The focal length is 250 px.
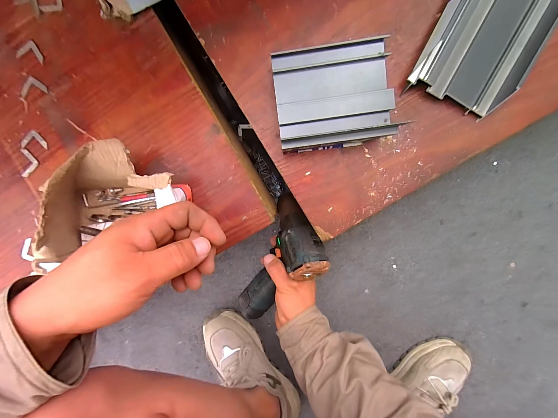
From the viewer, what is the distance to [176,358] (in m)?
0.531

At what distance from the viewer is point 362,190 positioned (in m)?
0.310

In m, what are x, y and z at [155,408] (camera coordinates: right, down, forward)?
(-0.103, 0.167, 0.207)

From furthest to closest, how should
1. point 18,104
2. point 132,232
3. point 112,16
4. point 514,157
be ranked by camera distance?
point 514,157 > point 18,104 > point 112,16 > point 132,232

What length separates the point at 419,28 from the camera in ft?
0.940

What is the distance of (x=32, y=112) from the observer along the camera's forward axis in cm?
33.0

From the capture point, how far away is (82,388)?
19.3 cm

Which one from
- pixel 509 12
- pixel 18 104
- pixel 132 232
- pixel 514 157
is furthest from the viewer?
pixel 514 157

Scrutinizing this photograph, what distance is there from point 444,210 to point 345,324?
291 mm

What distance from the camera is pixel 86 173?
0.298 metres

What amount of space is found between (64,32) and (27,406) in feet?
1.322

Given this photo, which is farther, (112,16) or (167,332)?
(167,332)

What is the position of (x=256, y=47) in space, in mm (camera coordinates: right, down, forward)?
(-27, -194, 298)

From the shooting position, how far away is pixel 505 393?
49.1 centimetres

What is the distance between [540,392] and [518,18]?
66.0cm

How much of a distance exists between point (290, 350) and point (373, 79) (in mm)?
358

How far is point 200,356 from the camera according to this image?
53.2 cm

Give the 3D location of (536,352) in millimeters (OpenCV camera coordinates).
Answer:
(507, 284, 488)

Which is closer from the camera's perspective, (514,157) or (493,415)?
(514,157)

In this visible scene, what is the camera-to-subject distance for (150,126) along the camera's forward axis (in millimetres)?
322

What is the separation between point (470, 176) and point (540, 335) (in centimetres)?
35.1

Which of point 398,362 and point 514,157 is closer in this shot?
point 514,157

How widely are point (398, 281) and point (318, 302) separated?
162 mm
